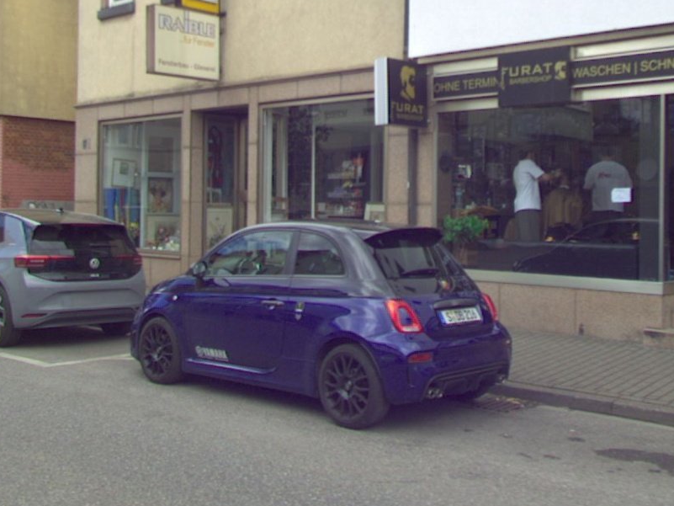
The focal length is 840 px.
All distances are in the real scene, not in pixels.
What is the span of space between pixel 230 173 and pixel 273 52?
361 cm

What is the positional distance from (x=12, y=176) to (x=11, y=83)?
200cm

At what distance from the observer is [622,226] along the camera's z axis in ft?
37.3

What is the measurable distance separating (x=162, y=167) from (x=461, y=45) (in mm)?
9049

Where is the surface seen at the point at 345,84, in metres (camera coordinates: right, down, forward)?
(0.12, -2.28, 11.56)

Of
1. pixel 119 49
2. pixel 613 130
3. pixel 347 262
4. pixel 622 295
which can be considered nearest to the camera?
pixel 347 262

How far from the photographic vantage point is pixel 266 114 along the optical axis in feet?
42.1

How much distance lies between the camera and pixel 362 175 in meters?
13.3

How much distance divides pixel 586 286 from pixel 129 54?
956 centimetres

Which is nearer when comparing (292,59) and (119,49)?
(292,59)

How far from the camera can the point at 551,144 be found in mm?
12911

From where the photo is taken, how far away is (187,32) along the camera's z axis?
1270 centimetres

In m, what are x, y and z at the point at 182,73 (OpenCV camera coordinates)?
(-2.36, -2.66, 12.69)

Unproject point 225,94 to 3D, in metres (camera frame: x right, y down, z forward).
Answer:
(-1.79, -2.46, 13.29)

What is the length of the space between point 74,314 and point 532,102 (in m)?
5.68

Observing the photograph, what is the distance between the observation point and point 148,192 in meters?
16.1

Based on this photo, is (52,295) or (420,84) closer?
(52,295)

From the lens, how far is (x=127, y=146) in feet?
53.3

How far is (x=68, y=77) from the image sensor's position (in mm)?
19451

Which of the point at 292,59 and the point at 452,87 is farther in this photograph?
the point at 292,59

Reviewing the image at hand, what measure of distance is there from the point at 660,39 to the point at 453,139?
2.99 meters

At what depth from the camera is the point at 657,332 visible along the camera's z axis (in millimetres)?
8617

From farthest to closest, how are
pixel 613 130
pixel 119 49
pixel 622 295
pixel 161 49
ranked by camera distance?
pixel 119 49
pixel 161 49
pixel 613 130
pixel 622 295
